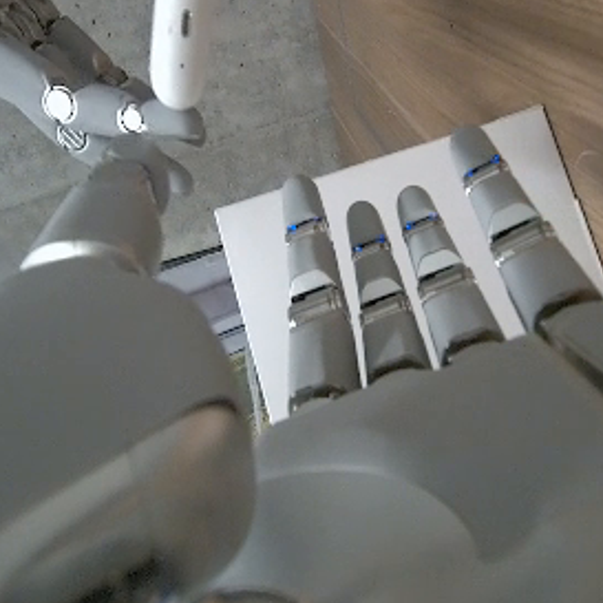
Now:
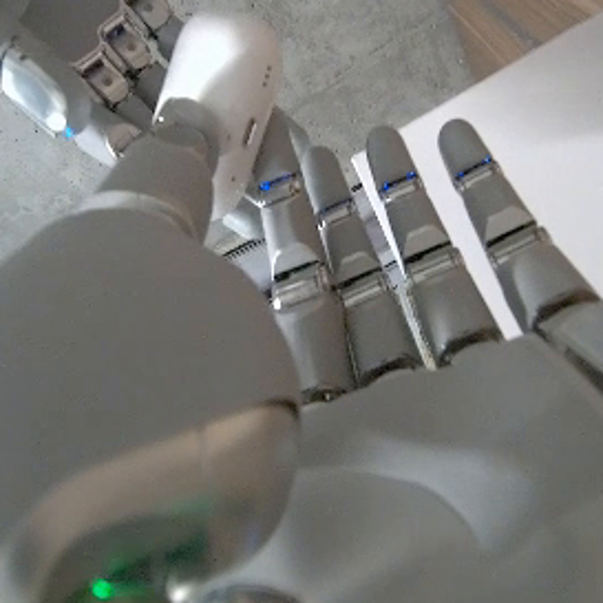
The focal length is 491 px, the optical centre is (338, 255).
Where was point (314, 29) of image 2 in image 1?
[207, 92]
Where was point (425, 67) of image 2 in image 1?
[303, 153]
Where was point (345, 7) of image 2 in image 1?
[239, 82]
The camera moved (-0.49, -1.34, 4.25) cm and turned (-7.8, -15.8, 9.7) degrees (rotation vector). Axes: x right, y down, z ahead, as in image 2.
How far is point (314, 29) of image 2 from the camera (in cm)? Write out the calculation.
Same point in image 1: (207, 92)
Lens distortion: small, but non-square pixels can throw off triangulation
Depth ≈ 88.1 cm
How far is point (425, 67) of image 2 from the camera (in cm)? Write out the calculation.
Same point in image 1: (303, 153)
Lens distortion: small, but non-square pixels can throw off triangulation
Depth ≈ 96.1 cm
